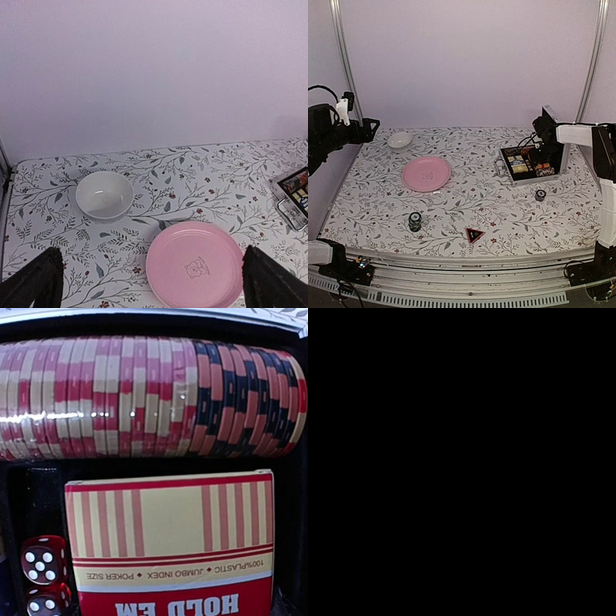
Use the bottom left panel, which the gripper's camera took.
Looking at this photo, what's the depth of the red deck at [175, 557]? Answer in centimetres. Approx. 7.6 centimetres
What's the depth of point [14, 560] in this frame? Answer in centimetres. Approx. 8.8 centimetres
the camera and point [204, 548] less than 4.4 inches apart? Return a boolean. True
